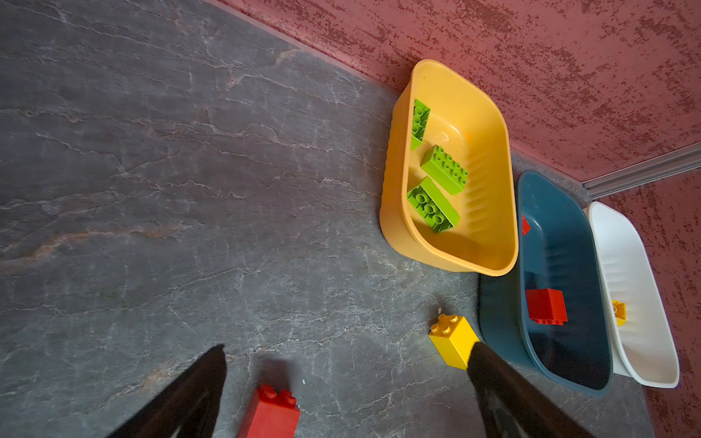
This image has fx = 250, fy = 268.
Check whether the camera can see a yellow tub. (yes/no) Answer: Yes.
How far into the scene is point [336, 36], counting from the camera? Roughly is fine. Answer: 13 in.
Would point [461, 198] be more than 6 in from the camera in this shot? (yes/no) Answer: Yes.
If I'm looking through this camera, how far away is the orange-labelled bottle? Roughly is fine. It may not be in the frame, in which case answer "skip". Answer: skip
